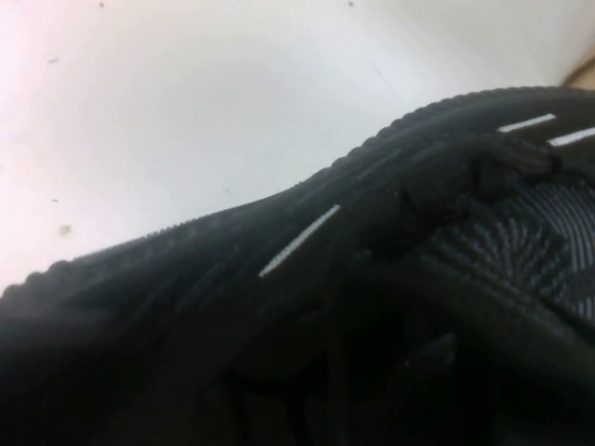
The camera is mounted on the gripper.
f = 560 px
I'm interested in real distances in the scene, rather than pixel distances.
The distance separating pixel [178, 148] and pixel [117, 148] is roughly 4.6 cm.
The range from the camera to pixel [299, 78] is 38.1 cm.
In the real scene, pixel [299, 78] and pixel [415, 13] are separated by 8.5 cm, point to point.
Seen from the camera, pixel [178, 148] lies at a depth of 39.5 cm.
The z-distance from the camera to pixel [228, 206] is 38.1 cm.
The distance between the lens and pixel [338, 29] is 37.8 cm.
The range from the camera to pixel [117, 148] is 40.4 cm.
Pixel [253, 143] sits 38.3 cm from the camera.
